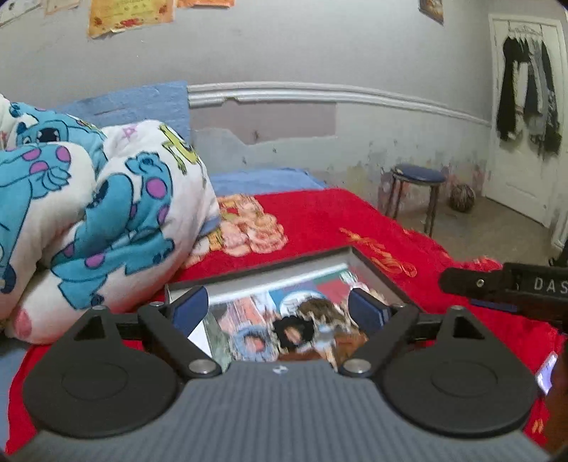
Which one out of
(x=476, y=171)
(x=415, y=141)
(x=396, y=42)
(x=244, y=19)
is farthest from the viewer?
(x=476, y=171)

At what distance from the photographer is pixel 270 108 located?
1.121 metres

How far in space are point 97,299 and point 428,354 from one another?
0.396 meters

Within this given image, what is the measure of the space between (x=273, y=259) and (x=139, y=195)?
0.257 meters

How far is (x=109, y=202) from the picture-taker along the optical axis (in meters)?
0.326

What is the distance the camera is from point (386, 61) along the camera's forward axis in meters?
1.241

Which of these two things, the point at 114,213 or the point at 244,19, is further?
the point at 244,19

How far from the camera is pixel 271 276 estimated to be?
41.8 centimetres

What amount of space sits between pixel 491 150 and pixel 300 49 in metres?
2.350

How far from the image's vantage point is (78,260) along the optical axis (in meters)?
0.307

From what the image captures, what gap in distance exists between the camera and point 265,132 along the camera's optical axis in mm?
1160

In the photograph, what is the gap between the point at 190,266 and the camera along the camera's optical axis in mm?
471

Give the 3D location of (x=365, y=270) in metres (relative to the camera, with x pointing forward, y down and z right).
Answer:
(0.426, 0.075, 0.142)

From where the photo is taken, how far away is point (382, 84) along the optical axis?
50.90 inches

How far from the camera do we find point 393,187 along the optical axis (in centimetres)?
124.4

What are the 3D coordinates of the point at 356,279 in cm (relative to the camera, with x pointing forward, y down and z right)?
(42.5, 8.9, 12.6)

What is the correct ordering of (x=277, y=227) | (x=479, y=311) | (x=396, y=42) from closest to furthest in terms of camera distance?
(x=479, y=311)
(x=277, y=227)
(x=396, y=42)

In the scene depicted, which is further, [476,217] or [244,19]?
[476,217]

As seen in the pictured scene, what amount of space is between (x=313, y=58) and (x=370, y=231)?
0.966 metres

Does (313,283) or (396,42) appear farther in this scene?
(396,42)

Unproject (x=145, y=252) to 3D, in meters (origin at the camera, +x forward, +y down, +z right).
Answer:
(0.350, 0.039, -0.198)

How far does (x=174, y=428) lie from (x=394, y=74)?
1.726 m

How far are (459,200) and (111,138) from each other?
2.316 meters
